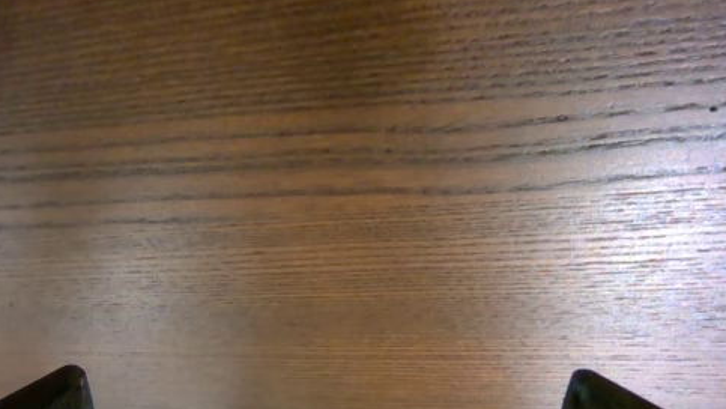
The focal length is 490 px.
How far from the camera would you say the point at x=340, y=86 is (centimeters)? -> About 13.3 cm
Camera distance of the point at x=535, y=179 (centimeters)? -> About 14.3 cm
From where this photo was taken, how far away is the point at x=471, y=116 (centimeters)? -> About 13.5 cm
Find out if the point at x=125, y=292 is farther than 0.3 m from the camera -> No
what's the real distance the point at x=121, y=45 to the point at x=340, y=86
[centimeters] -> About 6.3 cm
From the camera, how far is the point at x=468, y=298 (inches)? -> About 6.6 in
